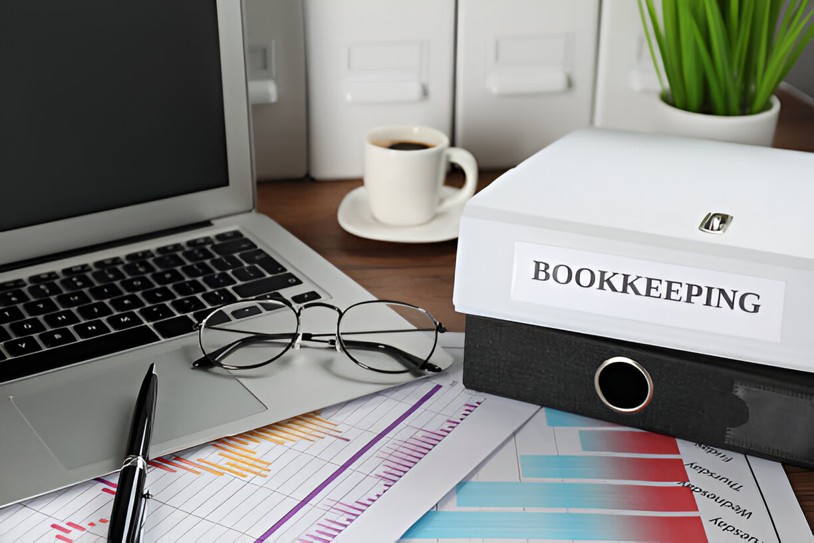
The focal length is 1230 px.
If you measured straight from the black keyboard key near (265, 285) to the eyeglasses near (353, 335) with a ruler, what would you get? [cm]
around 8.3 cm
Which is closer to where the photo was taken from, the eyeglasses or the spot at (600, 18)?
the eyeglasses
i need the depth for the black keyboard key near (265, 285)
[cm]
around 80.6 cm
The spot at (600, 18) is how far from the spot at (406, 197)? [cm]
around 22.7 cm
